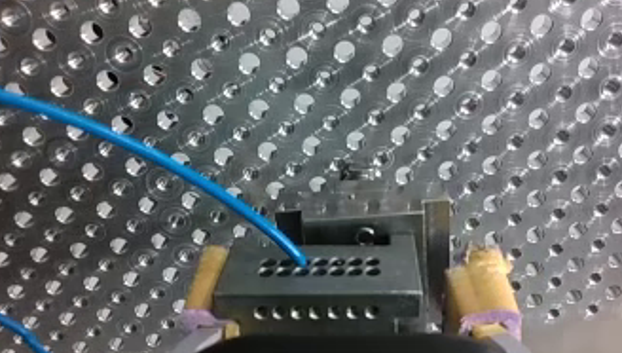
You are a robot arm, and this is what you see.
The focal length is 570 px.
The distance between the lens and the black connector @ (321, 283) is 4.9 in.
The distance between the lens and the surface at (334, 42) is 9.8 in.
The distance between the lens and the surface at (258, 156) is 10.8 in.
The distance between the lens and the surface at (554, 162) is 10.7 in.
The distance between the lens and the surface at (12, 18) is 9.8 in.
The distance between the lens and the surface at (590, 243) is 11.4 in.
